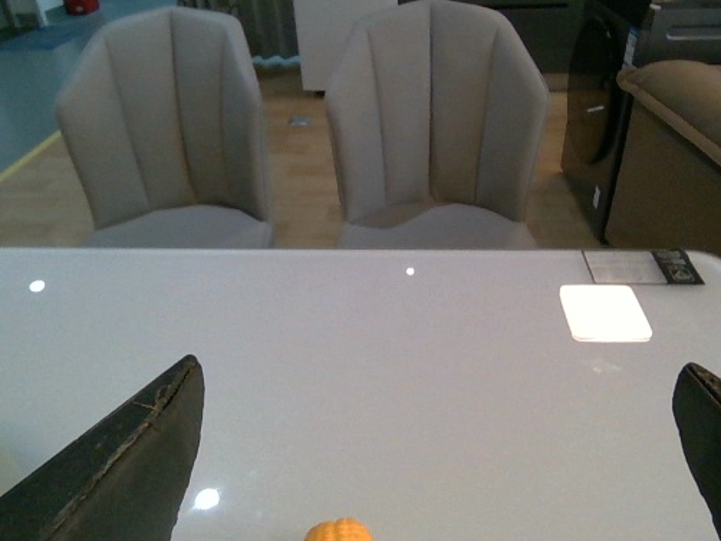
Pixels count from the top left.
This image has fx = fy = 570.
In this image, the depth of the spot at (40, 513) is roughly 0.067 m.
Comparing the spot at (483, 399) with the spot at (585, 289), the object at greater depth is the spot at (585, 289).
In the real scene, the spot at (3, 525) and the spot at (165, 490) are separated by 0.025 m, point to point.
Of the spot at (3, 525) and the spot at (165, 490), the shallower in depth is the spot at (3, 525).
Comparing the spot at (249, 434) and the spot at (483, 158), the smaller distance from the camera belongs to the spot at (249, 434).
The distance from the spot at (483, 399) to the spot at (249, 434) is 0.226 m.
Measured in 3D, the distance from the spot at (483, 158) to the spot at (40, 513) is 1.259 m.
